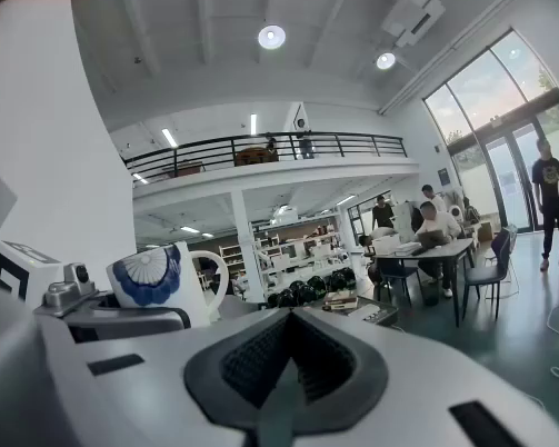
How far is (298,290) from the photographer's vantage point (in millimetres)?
2693

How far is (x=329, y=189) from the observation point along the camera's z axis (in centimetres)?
550.9

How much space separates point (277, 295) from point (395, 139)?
5.83m

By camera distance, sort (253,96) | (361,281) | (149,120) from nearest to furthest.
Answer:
(361,281), (253,96), (149,120)

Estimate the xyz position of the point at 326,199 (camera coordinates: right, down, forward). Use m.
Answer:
(2.017, -1.047, 7.091)

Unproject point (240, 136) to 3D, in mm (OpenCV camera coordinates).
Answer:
(-921, -2046, 3683)

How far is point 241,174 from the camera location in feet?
10.64

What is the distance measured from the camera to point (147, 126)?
4.63 meters

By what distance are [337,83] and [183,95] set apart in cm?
443.6

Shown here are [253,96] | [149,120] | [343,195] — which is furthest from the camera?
[343,195]

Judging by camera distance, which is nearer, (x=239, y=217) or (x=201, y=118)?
(x=239, y=217)

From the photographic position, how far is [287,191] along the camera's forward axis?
192.97 inches

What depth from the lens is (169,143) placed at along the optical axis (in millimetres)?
5713

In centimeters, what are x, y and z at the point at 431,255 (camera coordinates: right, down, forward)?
(151.2, 30.3, 129.3)

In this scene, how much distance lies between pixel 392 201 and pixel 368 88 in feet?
13.68

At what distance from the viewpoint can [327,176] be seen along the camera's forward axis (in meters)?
3.62

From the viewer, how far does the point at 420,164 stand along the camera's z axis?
4103 mm

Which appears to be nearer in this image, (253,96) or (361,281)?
(361,281)

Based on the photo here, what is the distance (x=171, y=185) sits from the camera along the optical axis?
3.03 meters

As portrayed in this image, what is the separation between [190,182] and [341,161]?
10.797 feet

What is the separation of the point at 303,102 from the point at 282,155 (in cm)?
215.1

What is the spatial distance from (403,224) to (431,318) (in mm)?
4260

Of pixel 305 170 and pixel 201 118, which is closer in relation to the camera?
pixel 305 170
